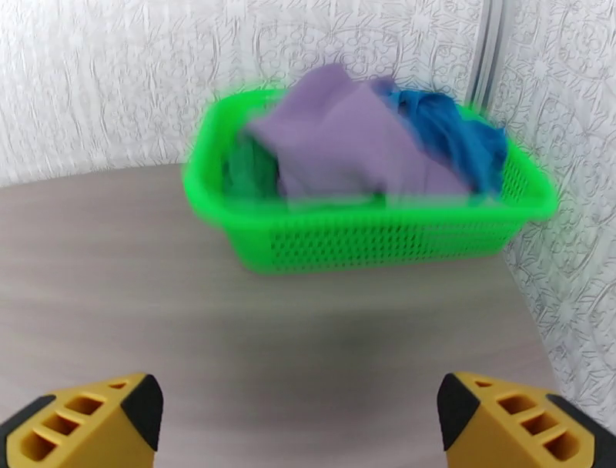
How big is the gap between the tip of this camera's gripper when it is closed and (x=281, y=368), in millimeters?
153

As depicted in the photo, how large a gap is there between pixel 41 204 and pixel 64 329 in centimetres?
25.9

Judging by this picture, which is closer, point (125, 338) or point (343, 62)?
point (125, 338)

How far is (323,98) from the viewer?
0.27 metres

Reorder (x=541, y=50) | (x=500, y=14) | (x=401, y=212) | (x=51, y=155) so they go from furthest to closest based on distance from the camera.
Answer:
(x=51, y=155) → (x=500, y=14) → (x=541, y=50) → (x=401, y=212)

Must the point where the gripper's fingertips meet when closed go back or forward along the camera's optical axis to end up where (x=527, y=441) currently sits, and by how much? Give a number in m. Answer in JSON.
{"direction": "back", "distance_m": 0.044}

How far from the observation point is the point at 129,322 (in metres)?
0.25

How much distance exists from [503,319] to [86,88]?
23.92 inches

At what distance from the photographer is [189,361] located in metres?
0.23

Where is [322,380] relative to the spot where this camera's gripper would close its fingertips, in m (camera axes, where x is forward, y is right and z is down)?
(0.137, 0.010, 0.059)

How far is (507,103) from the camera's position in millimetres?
353

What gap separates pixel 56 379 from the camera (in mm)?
195

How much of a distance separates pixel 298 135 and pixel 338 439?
0.770 feet

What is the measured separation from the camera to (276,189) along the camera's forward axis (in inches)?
10.87

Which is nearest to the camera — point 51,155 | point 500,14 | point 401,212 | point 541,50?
point 401,212

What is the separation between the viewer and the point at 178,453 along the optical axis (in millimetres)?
175

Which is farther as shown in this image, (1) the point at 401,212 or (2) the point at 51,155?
(2) the point at 51,155

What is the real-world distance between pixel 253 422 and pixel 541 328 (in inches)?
13.50

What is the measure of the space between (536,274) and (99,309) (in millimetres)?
491

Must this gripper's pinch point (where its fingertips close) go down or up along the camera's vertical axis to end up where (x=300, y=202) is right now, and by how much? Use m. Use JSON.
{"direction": "up", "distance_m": 0.078}

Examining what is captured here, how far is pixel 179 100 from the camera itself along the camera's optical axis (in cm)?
39.5

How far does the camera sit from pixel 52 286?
10.43 inches

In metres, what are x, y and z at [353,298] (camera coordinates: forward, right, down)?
(0.283, 0.042, 0.054)

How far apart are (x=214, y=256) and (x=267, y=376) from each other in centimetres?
13.4

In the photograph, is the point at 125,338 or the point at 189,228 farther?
the point at 189,228

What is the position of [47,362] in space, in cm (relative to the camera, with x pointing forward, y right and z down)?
(20.4, -24.1, 11.6)

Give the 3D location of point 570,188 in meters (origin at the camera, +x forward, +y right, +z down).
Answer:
(0.260, 0.297, -0.055)
